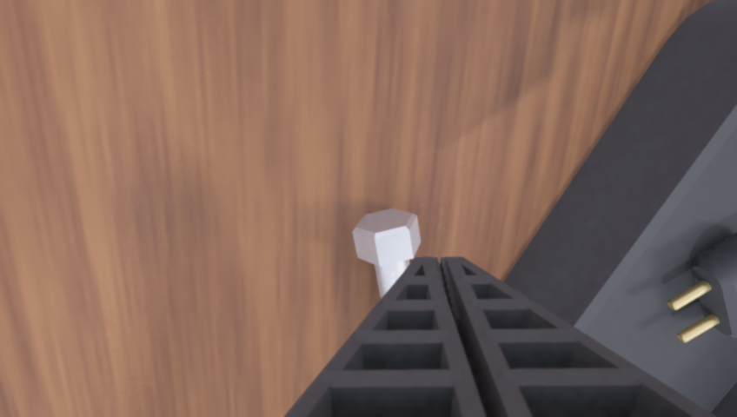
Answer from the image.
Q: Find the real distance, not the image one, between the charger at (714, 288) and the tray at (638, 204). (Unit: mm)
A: around 75 mm
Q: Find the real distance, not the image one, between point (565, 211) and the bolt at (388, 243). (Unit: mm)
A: around 69 mm
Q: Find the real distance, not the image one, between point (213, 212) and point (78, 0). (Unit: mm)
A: around 66 mm
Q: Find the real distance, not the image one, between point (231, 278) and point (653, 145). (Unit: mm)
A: around 141 mm
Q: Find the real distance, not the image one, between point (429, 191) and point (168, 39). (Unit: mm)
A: around 91 mm
